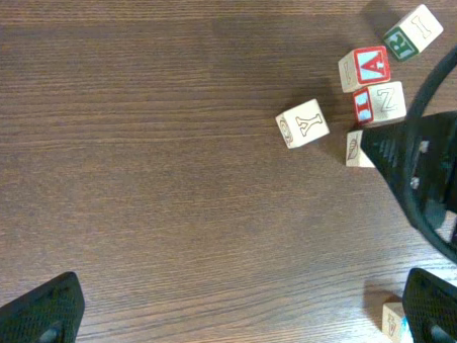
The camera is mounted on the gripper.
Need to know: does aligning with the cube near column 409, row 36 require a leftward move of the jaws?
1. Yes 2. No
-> 2. No
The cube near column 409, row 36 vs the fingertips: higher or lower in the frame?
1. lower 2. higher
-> 2. higher
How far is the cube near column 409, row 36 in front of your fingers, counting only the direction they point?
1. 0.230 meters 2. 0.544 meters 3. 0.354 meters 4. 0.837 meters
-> 1. 0.230 meters
